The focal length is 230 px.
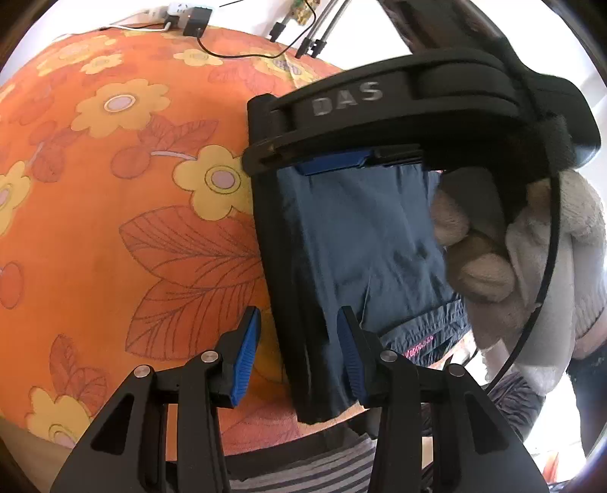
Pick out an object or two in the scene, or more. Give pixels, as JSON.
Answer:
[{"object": "pants", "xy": [360, 247]}, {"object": "pink-lettered waistband", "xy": [417, 347]}]

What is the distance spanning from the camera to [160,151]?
14.1 cm

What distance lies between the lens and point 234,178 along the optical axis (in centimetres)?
16.4

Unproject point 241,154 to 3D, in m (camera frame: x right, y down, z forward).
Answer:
(-0.048, -0.080, 0.177)

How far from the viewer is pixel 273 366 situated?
0.124 m

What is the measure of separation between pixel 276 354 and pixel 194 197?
113mm

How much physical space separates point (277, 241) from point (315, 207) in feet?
0.146

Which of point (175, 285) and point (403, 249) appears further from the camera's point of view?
point (403, 249)

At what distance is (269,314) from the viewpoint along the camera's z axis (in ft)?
0.443

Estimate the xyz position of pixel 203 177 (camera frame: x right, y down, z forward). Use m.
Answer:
(-0.069, -0.053, 0.151)

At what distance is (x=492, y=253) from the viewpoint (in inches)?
2.81

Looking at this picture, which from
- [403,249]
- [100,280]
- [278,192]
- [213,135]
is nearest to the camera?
[100,280]

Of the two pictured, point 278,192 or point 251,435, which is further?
point 278,192

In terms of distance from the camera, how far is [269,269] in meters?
0.135

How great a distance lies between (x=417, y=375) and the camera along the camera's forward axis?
6.4cm

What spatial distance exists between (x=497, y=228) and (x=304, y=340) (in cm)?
10.8

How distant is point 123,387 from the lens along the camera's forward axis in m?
0.054

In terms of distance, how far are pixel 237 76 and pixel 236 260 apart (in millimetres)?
247
